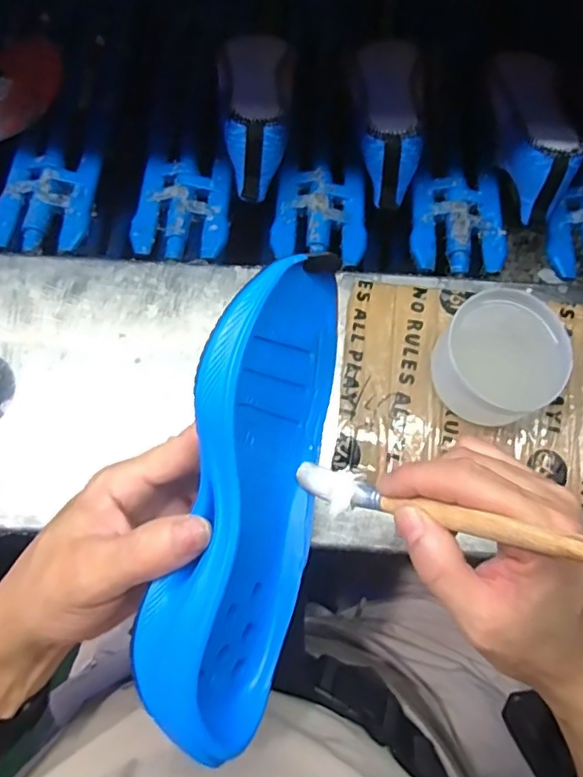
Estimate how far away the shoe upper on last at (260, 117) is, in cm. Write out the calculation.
Edge pixels: (255, 34), (255, 203)
Real size ≈ 16.6 cm
Apparent size = 203 - 34 = 169 px
Focal length ≈ 570 px
Distance = focal length × real size / apparent size = 570 × 16.6 / 169 = 56.0 cm
